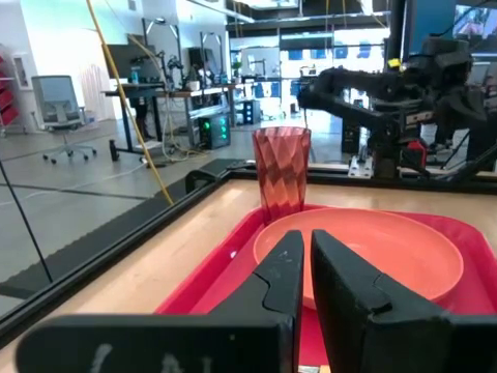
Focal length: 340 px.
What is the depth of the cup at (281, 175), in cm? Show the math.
Physical span ≈ 7.3 cm
Edge pixels: (258, 175), (305, 175)
Apparent span = 305 - 258 = 47 px
Distance = focal length × physical span / apparent span = 340 × 7.3 / 47 = 52.8 cm
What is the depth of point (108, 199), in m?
2.906
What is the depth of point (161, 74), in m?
3.798
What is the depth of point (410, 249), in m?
0.442
